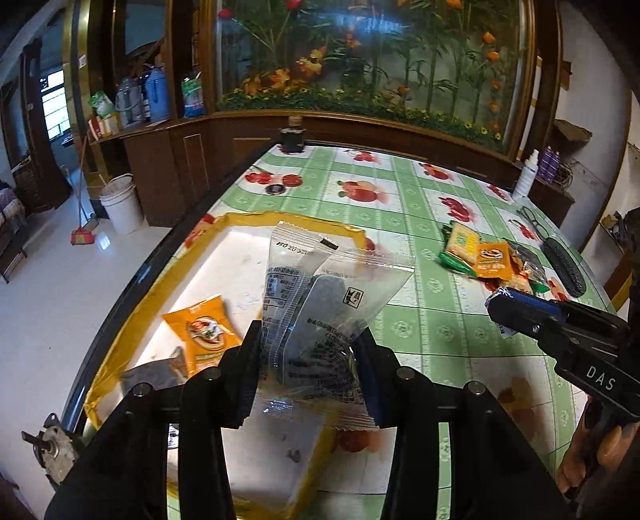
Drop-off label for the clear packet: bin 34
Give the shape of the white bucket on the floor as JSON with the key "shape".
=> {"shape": "cylindrical"}
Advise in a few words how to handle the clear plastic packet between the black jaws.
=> grip gently, avoid tearing it
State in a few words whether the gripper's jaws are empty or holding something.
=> holding something
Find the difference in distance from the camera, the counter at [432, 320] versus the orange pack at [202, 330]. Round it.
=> 0.04 metres more distance.
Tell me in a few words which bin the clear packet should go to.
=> bin 34
